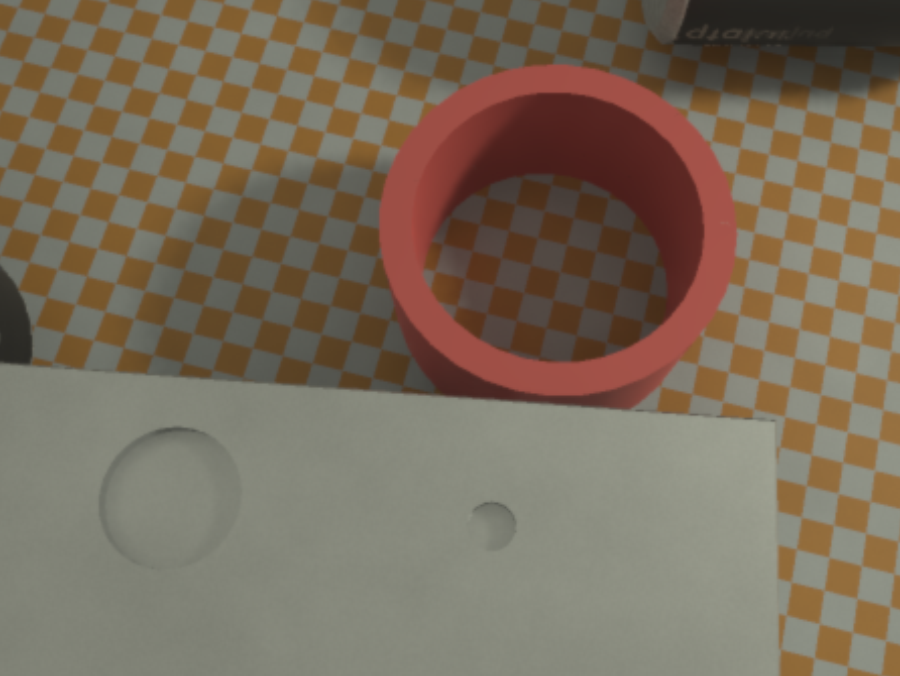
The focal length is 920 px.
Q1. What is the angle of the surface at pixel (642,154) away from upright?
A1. About 0°

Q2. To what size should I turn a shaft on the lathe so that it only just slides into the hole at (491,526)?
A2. About 1.1 centimetres

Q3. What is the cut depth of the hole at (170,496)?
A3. About 0.4 centimetres

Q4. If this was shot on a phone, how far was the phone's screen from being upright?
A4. About 73°

